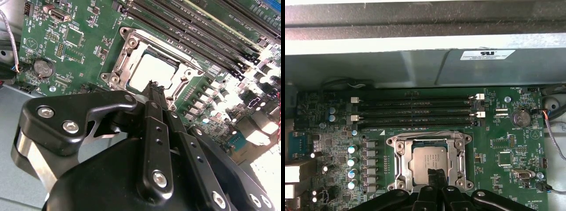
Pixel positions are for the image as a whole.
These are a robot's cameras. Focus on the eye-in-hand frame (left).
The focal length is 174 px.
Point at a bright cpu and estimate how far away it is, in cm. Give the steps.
Position in the image: (149, 71)
Endpoints: (136, 68), (169, 85)
Apparent span = sqrt((169 - 136)^2 + (85 - 68)^2) = 37 px
Real span: about 4.3 cm
Distance = focal length * real span / apparent span = 174 * 4.3 / 37 = 20.2 cm
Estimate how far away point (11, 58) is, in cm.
21.1
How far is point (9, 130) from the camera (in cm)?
16.9
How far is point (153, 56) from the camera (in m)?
0.185
